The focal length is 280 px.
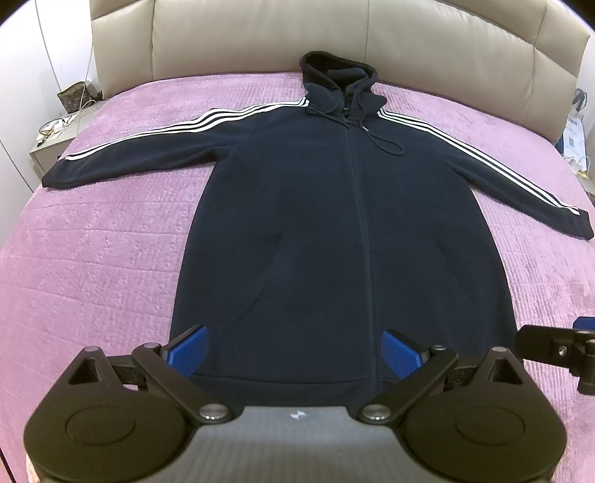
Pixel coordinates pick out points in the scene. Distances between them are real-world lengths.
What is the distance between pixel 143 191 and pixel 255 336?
1.149ft

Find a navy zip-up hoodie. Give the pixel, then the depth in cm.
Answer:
(345, 207), 42.4 cm

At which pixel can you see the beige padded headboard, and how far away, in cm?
[260,33], 60.2 cm

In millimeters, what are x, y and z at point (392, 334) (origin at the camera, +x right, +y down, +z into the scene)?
(46, 37, 129)

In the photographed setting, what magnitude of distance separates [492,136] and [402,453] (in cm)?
91.4

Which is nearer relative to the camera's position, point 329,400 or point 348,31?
point 329,400

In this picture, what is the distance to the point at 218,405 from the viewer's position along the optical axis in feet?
0.202

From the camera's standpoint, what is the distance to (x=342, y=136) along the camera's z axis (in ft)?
1.751

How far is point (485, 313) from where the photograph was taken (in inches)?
13.00

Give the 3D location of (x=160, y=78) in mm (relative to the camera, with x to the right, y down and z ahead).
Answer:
(-478, -626, 702)

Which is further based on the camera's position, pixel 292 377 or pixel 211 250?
pixel 211 250

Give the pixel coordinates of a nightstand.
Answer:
(57, 140)

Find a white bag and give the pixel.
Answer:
(574,134)

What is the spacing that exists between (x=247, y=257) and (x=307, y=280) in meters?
0.087

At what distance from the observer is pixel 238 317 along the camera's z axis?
32.4cm

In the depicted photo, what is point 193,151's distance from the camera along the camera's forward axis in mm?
486

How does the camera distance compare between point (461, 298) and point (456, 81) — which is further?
point (456, 81)

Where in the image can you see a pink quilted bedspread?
(97, 260)

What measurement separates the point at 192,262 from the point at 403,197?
35.4 centimetres

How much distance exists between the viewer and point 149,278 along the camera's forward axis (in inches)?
13.93

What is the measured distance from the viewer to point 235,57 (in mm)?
664

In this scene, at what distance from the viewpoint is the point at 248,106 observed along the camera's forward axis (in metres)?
0.604
